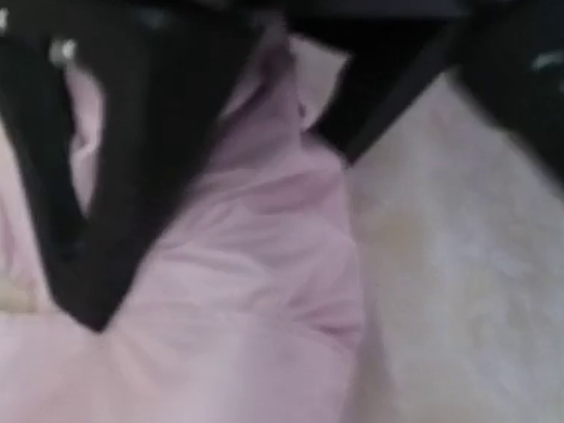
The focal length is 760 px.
Seen from the camera, the umbrella at <239, 334> lies at a depth of 5 inches.
From the viewpoint of this photo, pixel <494, 290> is 10 inches away.
Measured from the camera, pixel <364, 123> is 7 inches away.
From the viewpoint of this photo, pixel <353, 51> is 7 inches away.
The distance of pixel <494, 290> from pixel <364, 123> is about 4 inches.
As far as I can tell, pixel <117, 264> is 6 inches from the camera.
The distance between the lens and pixel <104, 205> is 5 inches.
The actual distance between pixel <353, 51> and the umbrella at <239, 334> is close to 3 inches.
